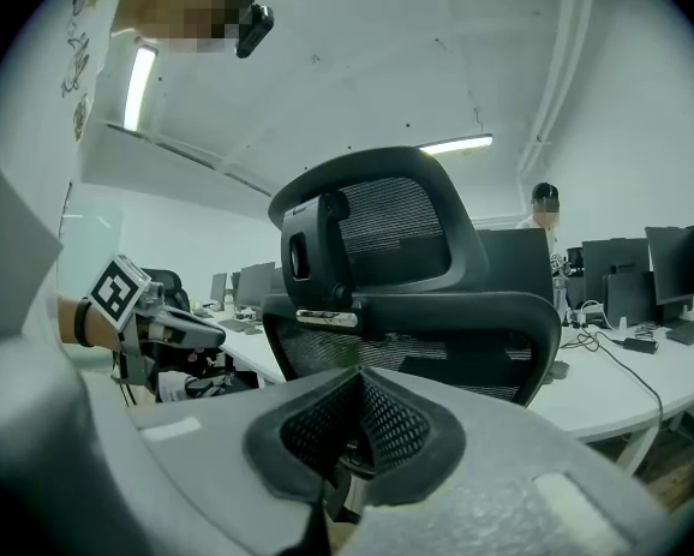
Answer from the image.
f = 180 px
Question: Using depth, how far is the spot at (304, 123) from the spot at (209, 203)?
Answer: Around 190 centimeters

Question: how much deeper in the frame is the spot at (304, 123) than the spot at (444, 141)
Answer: Around 26 centimeters

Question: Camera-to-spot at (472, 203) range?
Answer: Around 253 centimeters

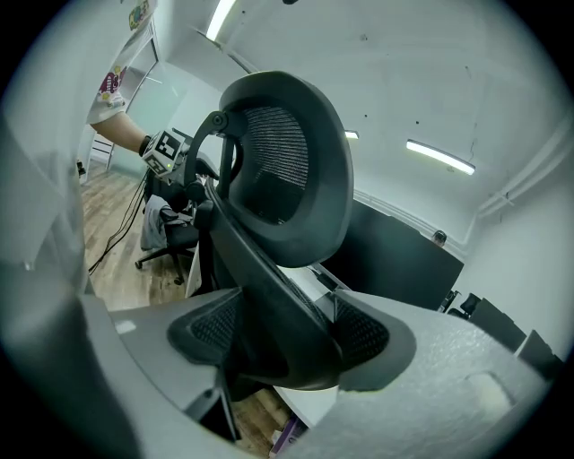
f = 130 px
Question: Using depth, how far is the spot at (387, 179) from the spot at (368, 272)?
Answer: Around 288 centimeters

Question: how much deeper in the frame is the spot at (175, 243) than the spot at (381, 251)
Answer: Around 36 centimeters

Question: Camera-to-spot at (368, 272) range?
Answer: Around 43 centimeters

